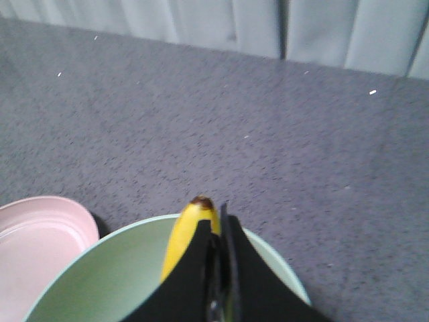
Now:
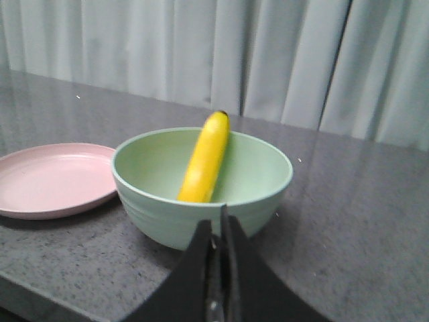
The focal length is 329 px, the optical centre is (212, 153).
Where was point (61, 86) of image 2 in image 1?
[52, 41]
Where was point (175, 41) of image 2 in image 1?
out of view
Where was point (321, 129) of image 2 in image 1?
[412, 74]
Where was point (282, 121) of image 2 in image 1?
[347, 65]
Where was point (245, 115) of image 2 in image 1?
[289, 58]
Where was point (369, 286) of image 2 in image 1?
out of view
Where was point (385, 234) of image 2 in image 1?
out of view
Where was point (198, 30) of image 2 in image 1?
out of view
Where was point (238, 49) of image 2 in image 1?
out of view
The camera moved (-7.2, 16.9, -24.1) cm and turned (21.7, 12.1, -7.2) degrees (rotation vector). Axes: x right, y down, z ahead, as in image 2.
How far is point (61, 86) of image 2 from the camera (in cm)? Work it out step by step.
In image 1: (52, 41)
Lens distortion: small
Corrected for the turn = (52, 41) rotated by (-21.7, -12.1, 7.2) degrees = (-21, 139)
Disparity in x = -21 - 61 = -82 px
Pixels from centre = -21 - 212 = -233 px
Depth = (focal length * move right - pixels from centre * move ahead) / disparity = (329 * (-7.2) - (-233) * (-24.1)) / (-82) = (-2368.8 - 5615.3) / (-82) = -7984.1 / (-82) = 97.4 cm
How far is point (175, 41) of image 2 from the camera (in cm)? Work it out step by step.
In image 1: out of view, so can't triangulate
Depth ~ 84.8 cm
